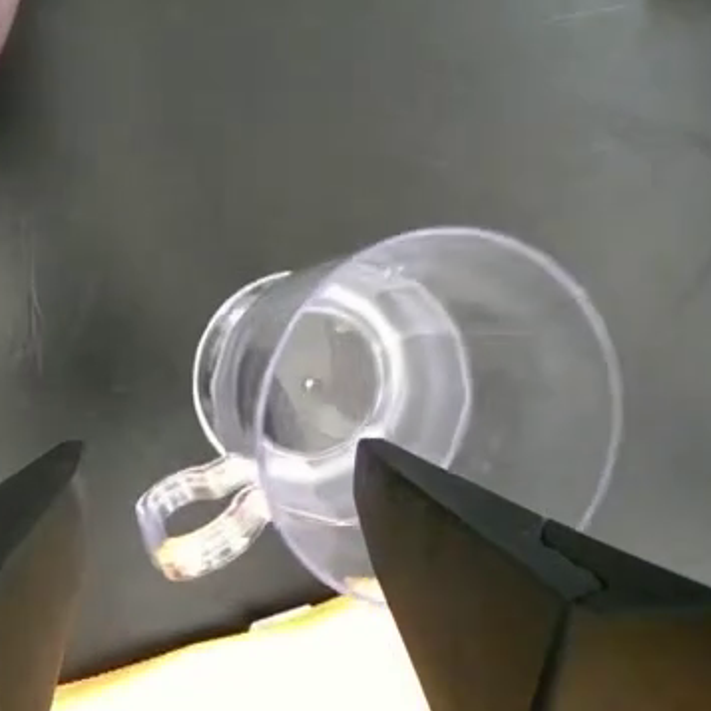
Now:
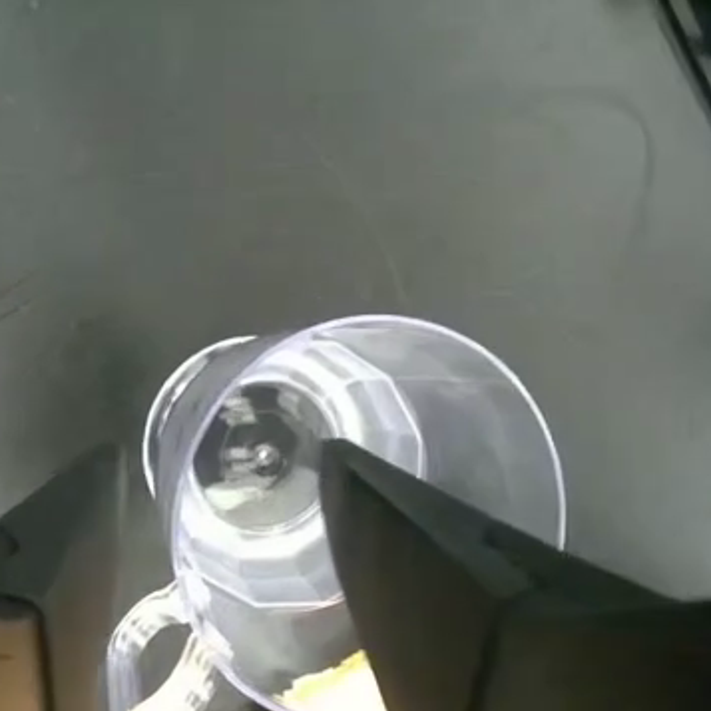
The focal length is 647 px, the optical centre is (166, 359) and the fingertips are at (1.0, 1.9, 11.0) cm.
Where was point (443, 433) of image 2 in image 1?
[497, 385]
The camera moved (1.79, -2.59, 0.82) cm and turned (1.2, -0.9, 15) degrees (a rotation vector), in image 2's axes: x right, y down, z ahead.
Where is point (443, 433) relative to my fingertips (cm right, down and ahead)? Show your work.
In image 1: (497, 385)
Lens distortion: small
With the camera's turn undone = (497, 385) rotated by (-1.2, 0.9, -15) degrees = (507, 310)
Shift in y = 310 − 433 = -123 px
Pixels from centre = 310 − 359 = -49 px
Depth = (focal length × move down − pixels from centre × move ahead) ÷ shift = (647 × (-2.59) − (-49) × 0.82) ÷ (-123) = (-1675.73 − (-40.18)) ÷ (-123) = -1635.55 ÷ (-123) = 13.3 cm
Right of the camera = (x − centre x) × depth ÷ focal length = (443 − 166) × 13.3 ÷ 647 = 5.7 cm
Down from the camera = (y − centre y) × depth ÷ focal length = (433 − 359) × 13.3 ÷ 647 = 1.5 cm
Offset = (right, down, depth) − fingertips = (5.7, 1.5, 13.3) − (1.0, 1.9, 11.0) = (4.7, -0.4, 2.3) cm
Would the fingertips close on that exact spot? no
